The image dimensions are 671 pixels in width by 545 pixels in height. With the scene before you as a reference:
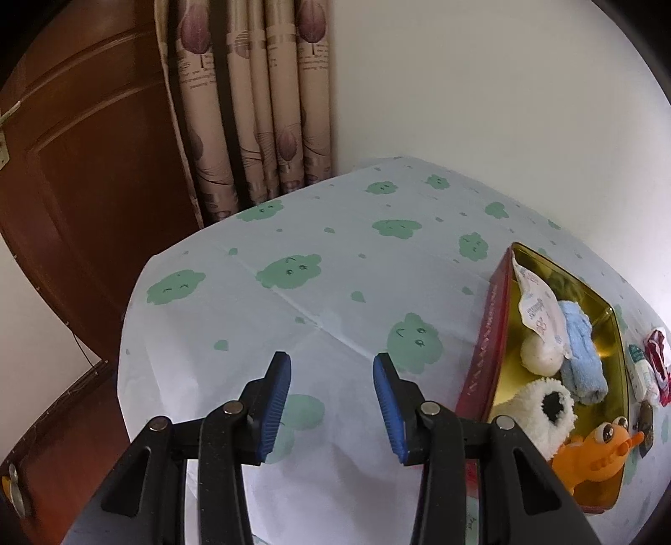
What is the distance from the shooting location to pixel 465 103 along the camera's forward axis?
37.5cm

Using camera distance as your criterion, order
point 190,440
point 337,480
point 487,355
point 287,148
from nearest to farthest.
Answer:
point 190,440
point 337,480
point 487,355
point 287,148

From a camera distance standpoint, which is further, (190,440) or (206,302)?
(206,302)

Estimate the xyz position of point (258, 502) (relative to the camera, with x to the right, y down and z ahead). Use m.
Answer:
(-0.042, 0.125, 0.108)

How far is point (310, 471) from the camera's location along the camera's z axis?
0.12m

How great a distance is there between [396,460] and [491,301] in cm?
16.9

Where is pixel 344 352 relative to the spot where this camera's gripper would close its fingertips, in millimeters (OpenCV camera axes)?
(10, 13, 58)

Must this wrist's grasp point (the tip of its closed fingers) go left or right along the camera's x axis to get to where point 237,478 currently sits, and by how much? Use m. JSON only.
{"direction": "left", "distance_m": 0.022}

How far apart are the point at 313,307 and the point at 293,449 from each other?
120 millimetres

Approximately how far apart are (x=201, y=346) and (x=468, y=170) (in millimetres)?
578

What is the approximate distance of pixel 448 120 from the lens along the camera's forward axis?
0.43 metres

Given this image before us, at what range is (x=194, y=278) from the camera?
241 millimetres

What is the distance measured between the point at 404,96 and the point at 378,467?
26.11 inches

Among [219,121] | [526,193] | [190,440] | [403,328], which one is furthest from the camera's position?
[219,121]

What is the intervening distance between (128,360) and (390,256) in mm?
319

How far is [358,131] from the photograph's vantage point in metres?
0.61

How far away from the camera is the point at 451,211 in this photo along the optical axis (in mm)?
367

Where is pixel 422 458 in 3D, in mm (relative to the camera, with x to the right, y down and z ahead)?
(27, 50, 61)

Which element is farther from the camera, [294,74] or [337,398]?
[294,74]

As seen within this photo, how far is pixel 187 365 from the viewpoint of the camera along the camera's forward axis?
0.575ft

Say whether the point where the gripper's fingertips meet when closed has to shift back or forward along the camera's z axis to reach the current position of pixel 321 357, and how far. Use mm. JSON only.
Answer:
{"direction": "forward", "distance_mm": 54}

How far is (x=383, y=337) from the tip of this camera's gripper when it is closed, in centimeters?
8.2

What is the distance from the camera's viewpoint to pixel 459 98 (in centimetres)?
37.5

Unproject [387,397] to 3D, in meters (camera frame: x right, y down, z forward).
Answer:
(0.021, 0.040, 0.088)

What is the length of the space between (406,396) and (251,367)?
0.419 feet

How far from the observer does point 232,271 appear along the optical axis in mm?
249

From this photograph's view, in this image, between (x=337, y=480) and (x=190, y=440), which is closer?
(x=190, y=440)
